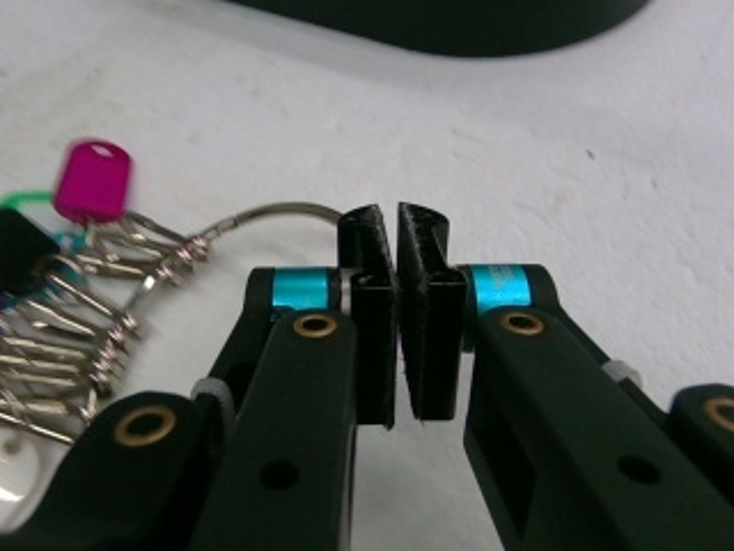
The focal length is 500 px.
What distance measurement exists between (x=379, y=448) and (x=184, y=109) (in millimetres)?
158

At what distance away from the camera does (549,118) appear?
0.175 meters

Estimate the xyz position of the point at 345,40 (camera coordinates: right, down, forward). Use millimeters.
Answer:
(-10, -102, 215)

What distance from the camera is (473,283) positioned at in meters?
0.088

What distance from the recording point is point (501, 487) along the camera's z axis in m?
0.072

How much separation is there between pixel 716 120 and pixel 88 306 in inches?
8.20

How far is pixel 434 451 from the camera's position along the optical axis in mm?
119

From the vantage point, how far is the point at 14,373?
136 millimetres

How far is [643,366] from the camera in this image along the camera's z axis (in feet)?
0.408

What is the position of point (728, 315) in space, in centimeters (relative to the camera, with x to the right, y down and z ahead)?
(9.2, 1.0, 12.9)

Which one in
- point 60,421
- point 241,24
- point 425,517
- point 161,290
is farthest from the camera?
point 241,24

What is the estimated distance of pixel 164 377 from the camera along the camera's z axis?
138 mm

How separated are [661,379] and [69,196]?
0.182 m

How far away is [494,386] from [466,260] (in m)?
0.078

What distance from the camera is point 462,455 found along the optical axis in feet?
0.385

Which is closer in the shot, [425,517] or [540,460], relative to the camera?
[540,460]

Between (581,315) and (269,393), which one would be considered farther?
(581,315)
